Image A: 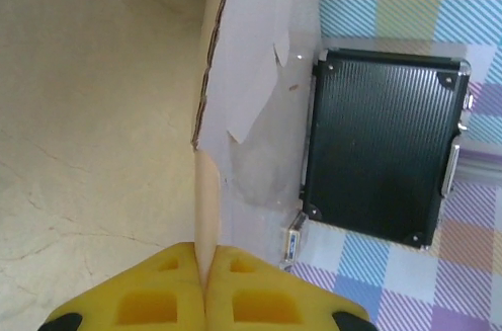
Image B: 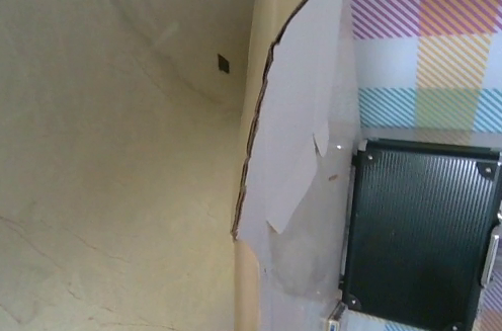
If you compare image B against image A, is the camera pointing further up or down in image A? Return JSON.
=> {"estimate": "down"}
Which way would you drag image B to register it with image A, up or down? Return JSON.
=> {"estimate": "up"}
